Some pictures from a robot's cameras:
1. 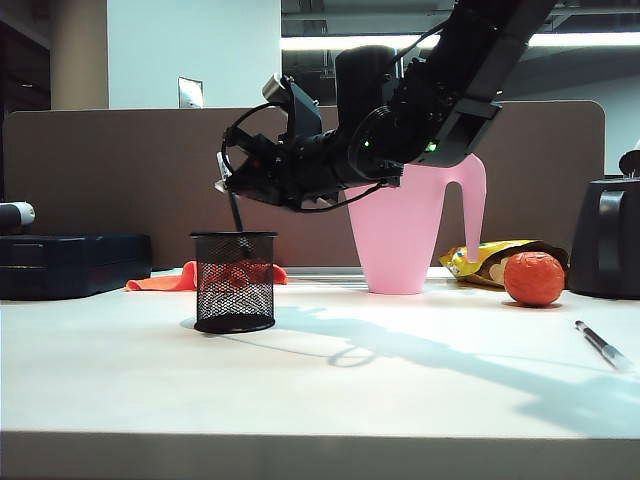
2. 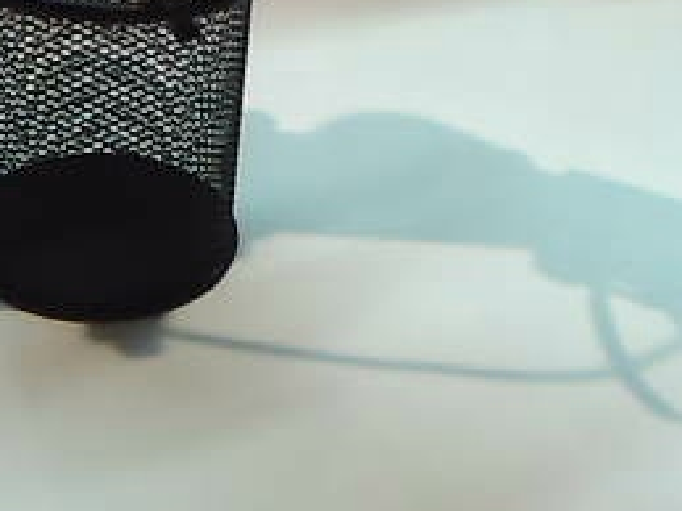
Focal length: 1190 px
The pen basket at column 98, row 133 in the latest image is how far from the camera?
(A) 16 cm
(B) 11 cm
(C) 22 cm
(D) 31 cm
D
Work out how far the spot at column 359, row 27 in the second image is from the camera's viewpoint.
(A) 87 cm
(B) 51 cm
B
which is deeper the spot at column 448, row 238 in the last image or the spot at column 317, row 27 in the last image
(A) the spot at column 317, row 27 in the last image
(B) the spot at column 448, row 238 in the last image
A
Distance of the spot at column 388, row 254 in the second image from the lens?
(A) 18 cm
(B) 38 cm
B
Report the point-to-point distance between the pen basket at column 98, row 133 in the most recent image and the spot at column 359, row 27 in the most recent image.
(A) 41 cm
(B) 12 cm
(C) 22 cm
C
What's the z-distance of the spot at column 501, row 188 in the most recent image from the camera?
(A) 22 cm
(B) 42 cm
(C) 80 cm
B
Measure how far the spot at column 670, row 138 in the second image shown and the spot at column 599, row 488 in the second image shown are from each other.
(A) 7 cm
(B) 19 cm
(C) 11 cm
B
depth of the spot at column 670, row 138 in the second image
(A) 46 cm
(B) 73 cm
A
